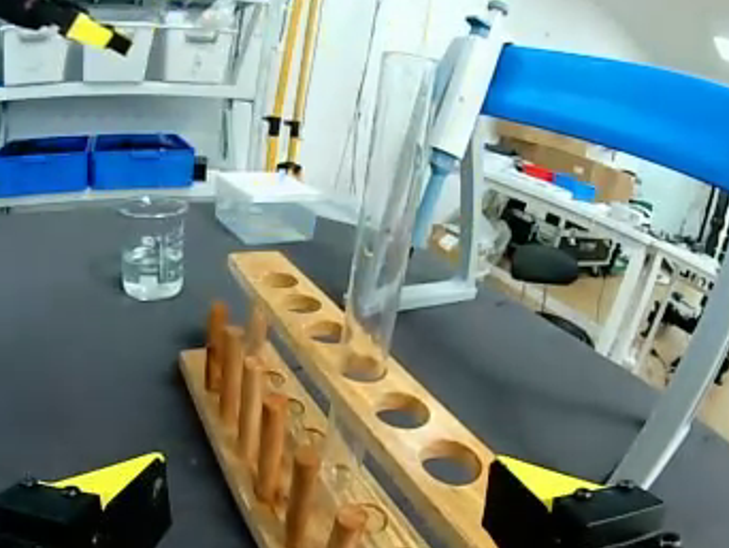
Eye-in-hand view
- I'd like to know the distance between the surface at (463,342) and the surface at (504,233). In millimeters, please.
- Around 2809 mm.
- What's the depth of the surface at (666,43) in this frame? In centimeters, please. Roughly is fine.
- Looks like 375 cm.
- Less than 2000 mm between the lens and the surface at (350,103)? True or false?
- false
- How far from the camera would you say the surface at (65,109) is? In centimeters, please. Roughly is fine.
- I'd estimate 170 cm.
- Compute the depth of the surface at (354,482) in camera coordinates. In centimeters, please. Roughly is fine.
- Roughly 21 cm.
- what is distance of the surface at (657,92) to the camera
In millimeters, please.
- 230 mm or so.
